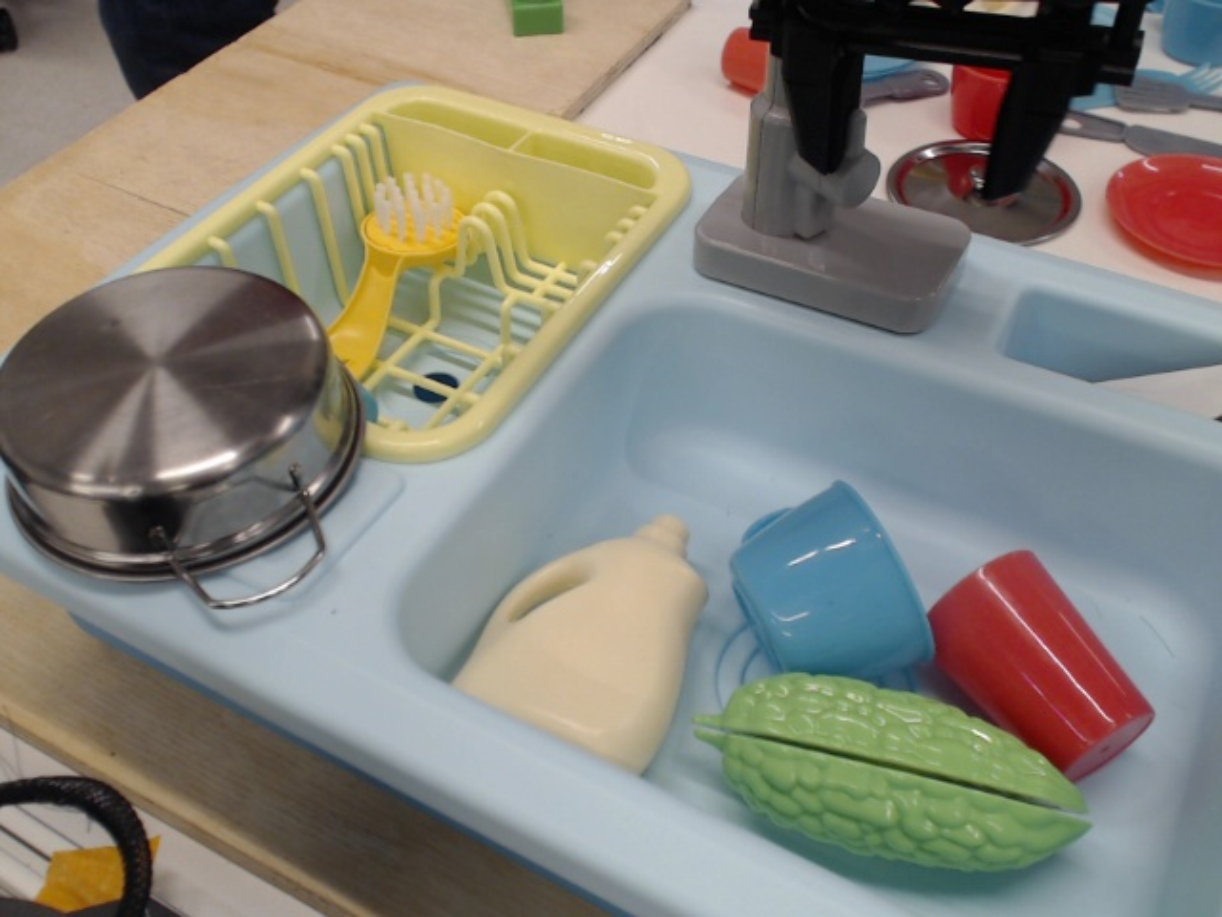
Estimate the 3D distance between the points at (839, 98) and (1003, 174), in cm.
5.0
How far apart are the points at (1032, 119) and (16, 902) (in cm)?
31.0
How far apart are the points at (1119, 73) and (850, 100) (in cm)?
7.8
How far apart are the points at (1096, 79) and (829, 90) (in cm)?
6.8
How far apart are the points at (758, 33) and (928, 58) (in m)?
0.047
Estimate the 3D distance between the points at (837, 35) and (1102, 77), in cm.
6.8
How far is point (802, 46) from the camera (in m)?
0.309
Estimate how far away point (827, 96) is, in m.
0.320
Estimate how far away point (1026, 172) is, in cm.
32.0
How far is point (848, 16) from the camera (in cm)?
31.1
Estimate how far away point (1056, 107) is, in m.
0.298
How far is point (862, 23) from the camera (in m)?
0.308
